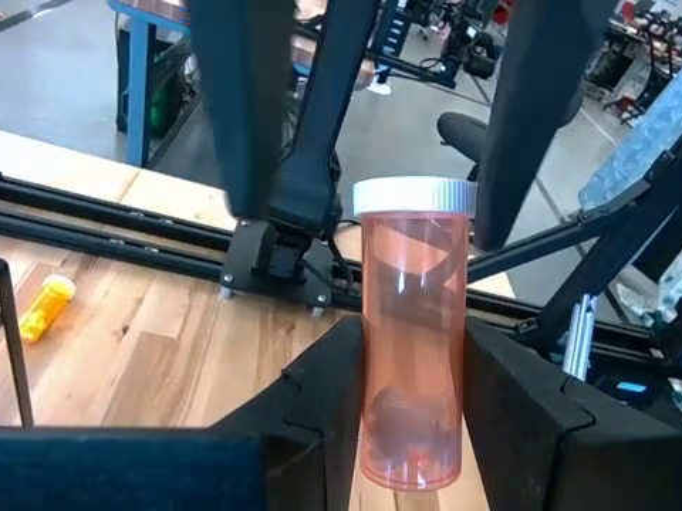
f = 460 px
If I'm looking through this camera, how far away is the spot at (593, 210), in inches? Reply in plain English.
Close to 19.0 inches.
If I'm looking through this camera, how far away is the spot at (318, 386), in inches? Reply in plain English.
Close to 2.8 inches.
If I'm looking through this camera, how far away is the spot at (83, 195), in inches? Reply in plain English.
Close to 21.9 inches.
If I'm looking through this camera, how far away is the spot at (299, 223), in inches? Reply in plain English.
Close to 18.9 inches.
